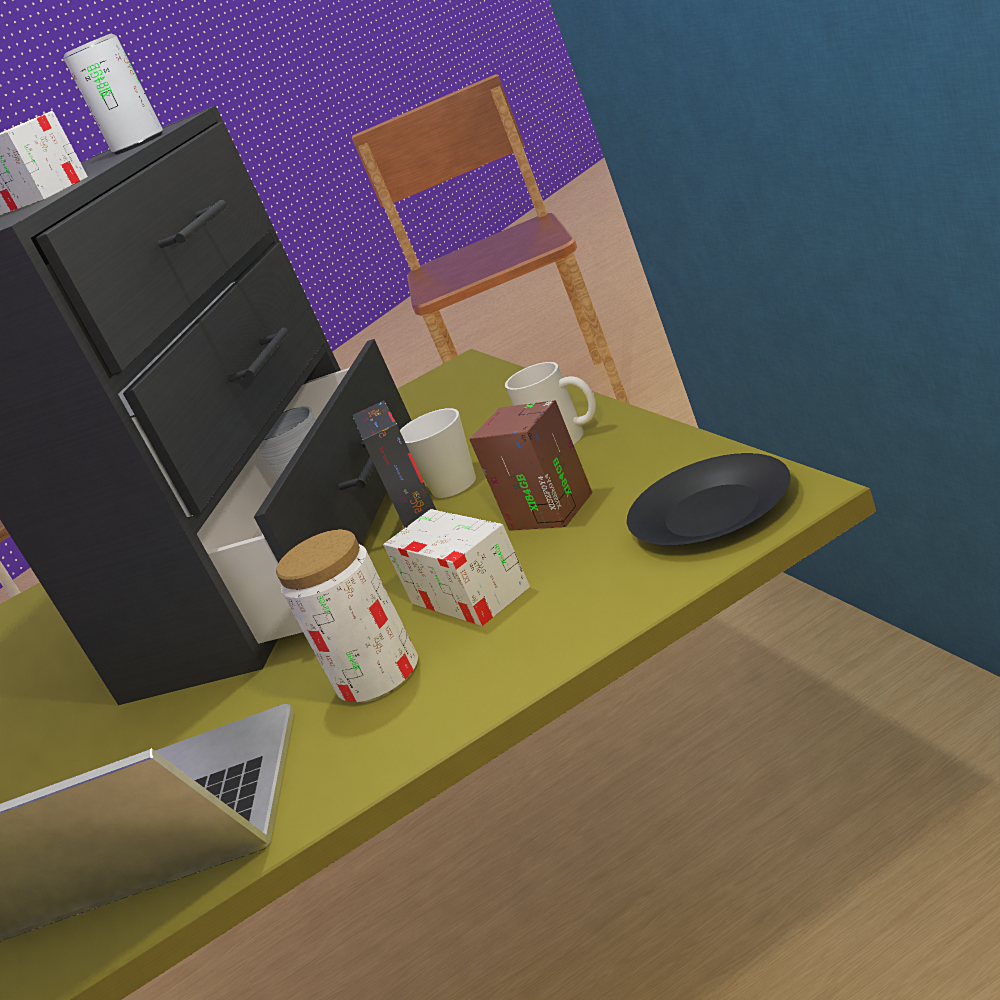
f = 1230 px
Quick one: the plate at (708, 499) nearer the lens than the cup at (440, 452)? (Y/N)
Y
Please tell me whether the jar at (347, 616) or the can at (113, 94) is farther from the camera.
can
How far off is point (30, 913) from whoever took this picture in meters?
1.04
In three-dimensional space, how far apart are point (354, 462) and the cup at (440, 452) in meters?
0.11
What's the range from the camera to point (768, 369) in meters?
1.94
